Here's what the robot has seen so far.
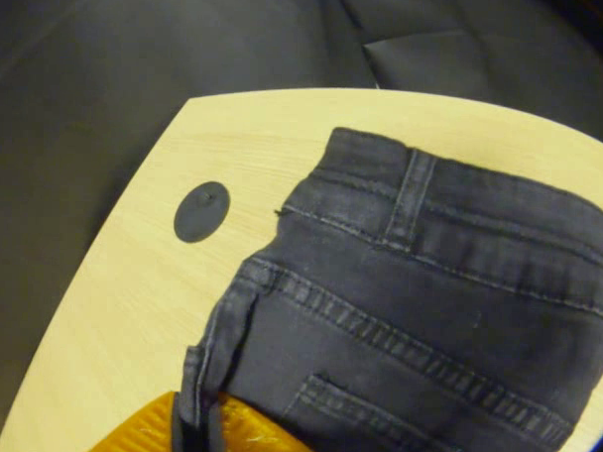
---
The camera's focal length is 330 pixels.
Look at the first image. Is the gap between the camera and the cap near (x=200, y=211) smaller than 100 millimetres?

no

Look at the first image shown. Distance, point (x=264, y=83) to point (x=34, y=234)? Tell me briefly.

About 415 millimetres, straight-line.

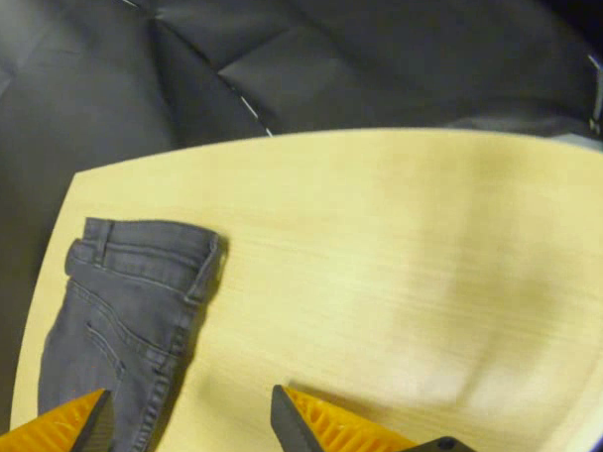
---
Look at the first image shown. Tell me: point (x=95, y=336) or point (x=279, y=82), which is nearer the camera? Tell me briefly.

Looks like point (x=95, y=336).

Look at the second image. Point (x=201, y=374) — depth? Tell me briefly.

About 169 millimetres from the camera.

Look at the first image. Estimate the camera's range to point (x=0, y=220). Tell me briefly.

239 millimetres or so.

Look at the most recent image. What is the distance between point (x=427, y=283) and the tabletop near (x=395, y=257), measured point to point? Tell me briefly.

roughly 21 millimetres

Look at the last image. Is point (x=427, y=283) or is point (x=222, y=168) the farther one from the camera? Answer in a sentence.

Point (x=222, y=168), it's more distant.

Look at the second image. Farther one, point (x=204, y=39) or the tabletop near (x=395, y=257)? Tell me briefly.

point (x=204, y=39)

